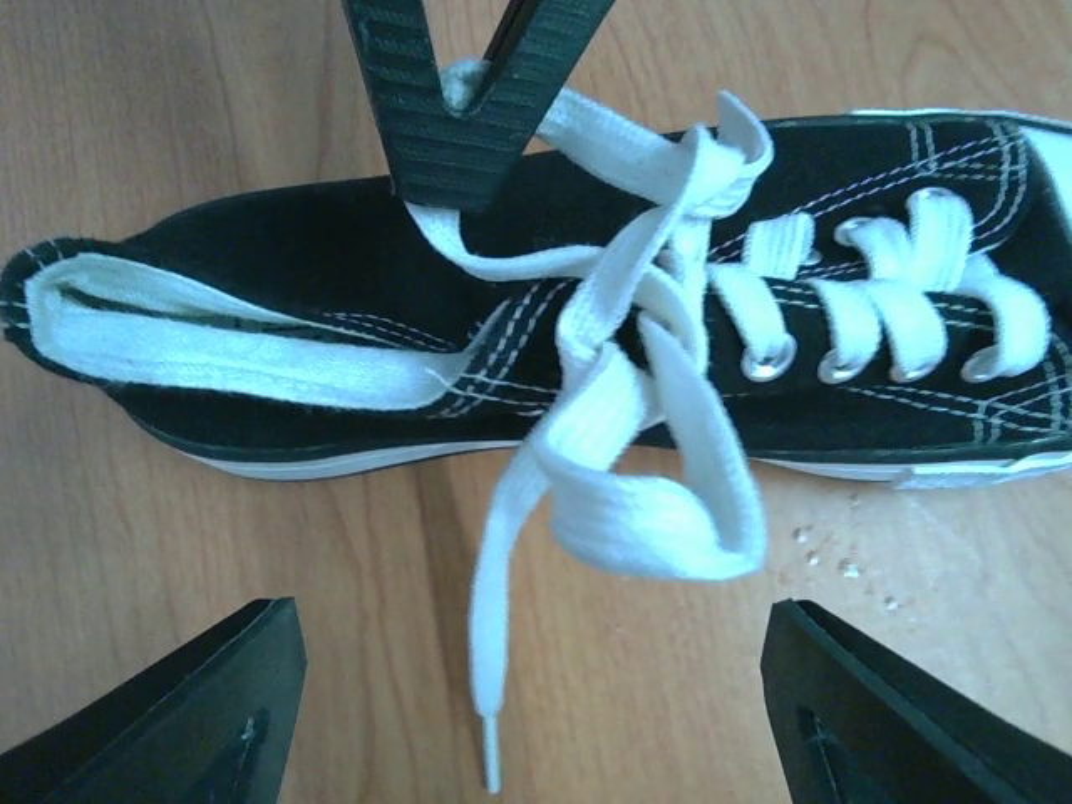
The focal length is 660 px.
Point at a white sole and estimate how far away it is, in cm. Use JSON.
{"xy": [962, 473], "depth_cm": 14.0}
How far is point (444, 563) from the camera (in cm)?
16.0
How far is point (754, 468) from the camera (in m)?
0.17
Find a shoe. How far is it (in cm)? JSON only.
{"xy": [865, 285], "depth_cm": 11.9}
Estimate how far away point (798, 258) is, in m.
0.12
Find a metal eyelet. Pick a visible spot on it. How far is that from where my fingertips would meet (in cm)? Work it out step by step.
Where the fingertips would meet: pixel (534, 641), depth: about 9.5 cm
Metal eyelet: pixel (764, 369), depth: about 11.8 cm
Forward = object depth - fingertip depth = 11.8 - 9.5 = 2.3 cm
Right of the fingertips: about 4.2 cm
Down from the fingertips: about -4.1 cm
Distance = sqrt(forward^2 + right^2 + down^2) = sqrt(2.3^2 + 4.2^2 + (-4.1)^2) = 6.3 cm
